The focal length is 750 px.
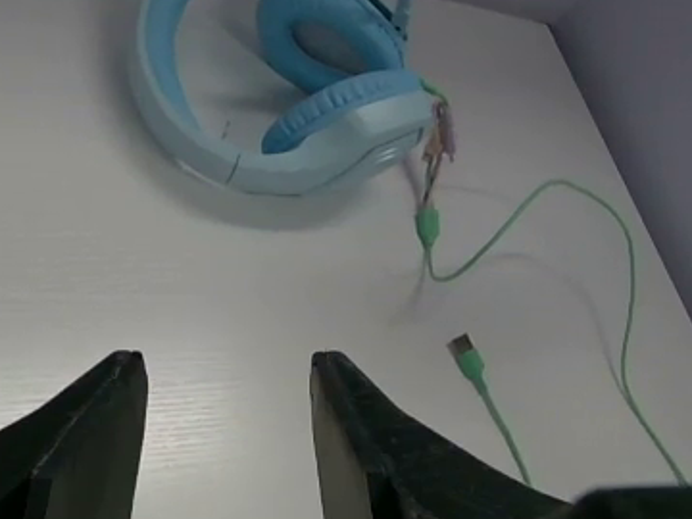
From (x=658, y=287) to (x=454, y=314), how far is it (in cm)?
26.9

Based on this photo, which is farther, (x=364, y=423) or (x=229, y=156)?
(x=229, y=156)

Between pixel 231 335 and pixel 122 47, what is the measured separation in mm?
221

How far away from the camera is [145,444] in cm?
38.4

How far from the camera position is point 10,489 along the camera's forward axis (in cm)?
7.5

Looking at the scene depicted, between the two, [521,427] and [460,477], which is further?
[521,427]

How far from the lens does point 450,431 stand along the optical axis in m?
0.505

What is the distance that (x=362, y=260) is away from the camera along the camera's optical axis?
0.536 meters

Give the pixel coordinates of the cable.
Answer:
(629, 310)

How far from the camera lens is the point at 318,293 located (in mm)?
498

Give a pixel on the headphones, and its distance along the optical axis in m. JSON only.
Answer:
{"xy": [268, 79], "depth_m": 0.575}

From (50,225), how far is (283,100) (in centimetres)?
22.3

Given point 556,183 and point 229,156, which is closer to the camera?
point 229,156

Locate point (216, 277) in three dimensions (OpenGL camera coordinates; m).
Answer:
(-0.081, -0.011, -0.460)

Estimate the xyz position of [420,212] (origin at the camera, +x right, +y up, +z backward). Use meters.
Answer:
(0.055, 0.036, -0.590)

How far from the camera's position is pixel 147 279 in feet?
1.415

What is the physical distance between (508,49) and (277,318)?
0.461 meters

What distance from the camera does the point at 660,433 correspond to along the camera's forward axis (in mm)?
625

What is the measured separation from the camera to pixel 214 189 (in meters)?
0.493
